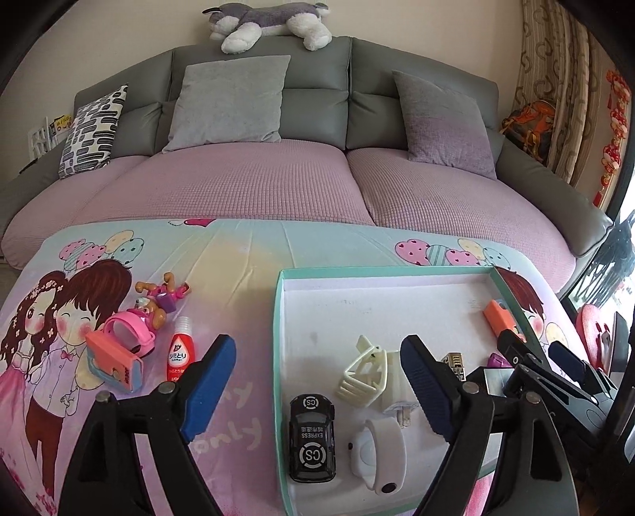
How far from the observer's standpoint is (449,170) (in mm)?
644

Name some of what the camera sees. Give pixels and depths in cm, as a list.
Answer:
- teal-rimmed tray (381, 272): 26.2 cm
- red bottle (179, 354): 18.2 cm

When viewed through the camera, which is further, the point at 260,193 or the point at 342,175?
the point at 342,175

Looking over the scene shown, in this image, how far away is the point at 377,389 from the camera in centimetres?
14.4

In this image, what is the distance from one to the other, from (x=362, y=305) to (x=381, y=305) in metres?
0.021

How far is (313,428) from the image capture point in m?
0.142

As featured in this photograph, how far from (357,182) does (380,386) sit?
1.867 feet

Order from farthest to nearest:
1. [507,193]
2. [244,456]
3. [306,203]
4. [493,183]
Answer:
1. [493,183]
2. [507,193]
3. [306,203]
4. [244,456]

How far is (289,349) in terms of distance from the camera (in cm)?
21.3

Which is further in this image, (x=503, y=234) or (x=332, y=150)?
(x=332, y=150)

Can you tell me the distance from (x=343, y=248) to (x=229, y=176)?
32.0 cm

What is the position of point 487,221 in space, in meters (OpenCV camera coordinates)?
(0.393, -0.120, 0.451)

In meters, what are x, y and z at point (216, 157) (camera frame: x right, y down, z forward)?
(-0.262, -0.303, 0.549)

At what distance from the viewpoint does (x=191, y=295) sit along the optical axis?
246 mm

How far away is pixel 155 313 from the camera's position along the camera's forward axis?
7.85 inches

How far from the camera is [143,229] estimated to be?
324mm

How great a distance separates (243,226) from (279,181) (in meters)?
0.177

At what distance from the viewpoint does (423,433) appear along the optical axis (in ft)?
0.519
